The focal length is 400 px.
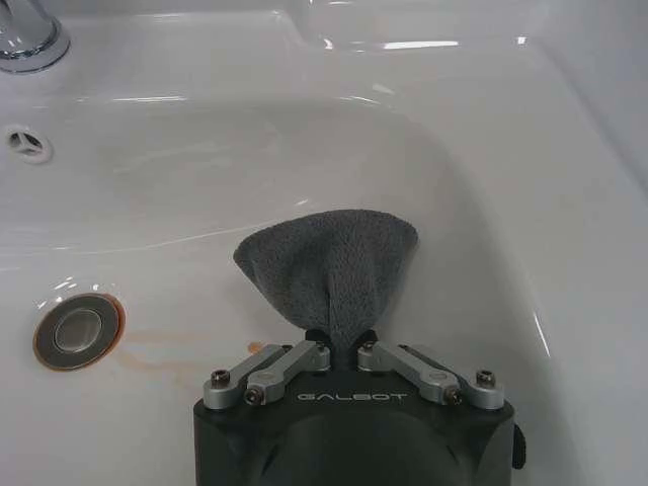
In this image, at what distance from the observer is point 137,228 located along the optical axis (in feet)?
0.95

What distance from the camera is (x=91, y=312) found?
28.8cm

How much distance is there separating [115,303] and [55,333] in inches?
1.82

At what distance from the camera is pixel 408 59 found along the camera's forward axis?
0.866 ft

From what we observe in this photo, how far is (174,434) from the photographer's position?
9.79 inches

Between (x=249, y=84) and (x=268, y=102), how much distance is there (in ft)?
0.06

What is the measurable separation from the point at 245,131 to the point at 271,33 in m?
0.08

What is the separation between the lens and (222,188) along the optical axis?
278 mm

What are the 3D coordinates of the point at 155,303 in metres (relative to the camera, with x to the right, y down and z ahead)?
(-0.119, 0.042, 0.288)

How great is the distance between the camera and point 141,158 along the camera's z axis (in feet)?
0.85

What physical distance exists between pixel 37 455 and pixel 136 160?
196 mm

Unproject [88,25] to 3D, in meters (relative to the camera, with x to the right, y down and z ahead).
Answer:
(-0.160, -0.154, 0.272)

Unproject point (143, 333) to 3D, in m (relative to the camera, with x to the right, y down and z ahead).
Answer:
(-0.125, 0.063, 0.280)

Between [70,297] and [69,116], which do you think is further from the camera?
[70,297]

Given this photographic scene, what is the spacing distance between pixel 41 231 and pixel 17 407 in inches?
4.77

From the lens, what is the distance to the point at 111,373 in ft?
0.88

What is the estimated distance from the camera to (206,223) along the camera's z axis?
29.2 cm

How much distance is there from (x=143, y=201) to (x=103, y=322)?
92 millimetres

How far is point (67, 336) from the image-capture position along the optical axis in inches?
11.04
